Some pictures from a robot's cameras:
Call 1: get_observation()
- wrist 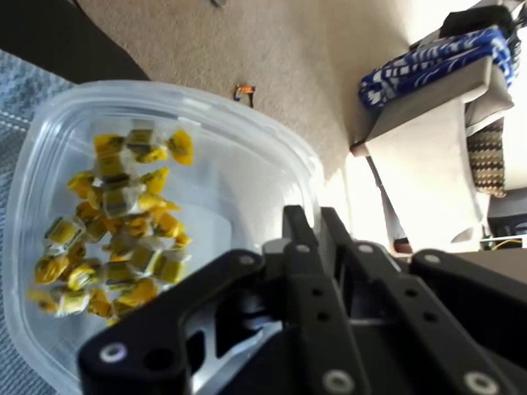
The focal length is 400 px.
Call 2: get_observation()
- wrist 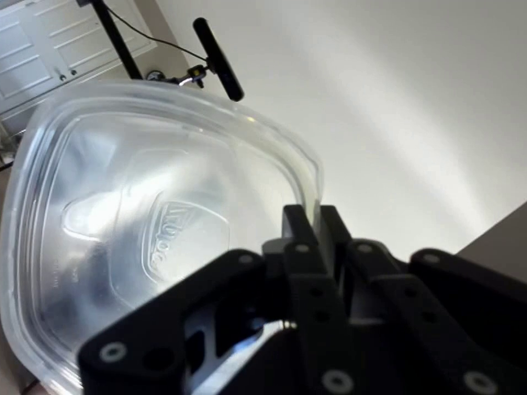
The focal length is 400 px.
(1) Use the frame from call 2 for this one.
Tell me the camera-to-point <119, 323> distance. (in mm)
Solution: 92mm
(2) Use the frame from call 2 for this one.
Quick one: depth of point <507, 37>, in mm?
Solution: 468mm
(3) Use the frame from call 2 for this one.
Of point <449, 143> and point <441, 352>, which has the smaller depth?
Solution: Point <441, 352>
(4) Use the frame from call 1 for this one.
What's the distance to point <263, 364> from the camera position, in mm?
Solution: 84mm
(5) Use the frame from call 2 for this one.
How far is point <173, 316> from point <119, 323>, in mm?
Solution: 12mm
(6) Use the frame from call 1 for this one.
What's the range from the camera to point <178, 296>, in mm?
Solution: 103mm
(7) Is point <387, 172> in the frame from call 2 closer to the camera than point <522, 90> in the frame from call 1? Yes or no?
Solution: Yes
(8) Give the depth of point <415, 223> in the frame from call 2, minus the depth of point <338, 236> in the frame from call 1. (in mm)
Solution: 578mm
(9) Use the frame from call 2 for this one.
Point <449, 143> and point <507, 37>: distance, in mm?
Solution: 163mm
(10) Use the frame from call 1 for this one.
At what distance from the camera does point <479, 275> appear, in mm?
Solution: 116mm
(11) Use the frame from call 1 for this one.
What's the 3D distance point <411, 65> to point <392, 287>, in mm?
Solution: 2525mm
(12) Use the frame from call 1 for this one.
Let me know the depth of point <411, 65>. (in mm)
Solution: 2362mm
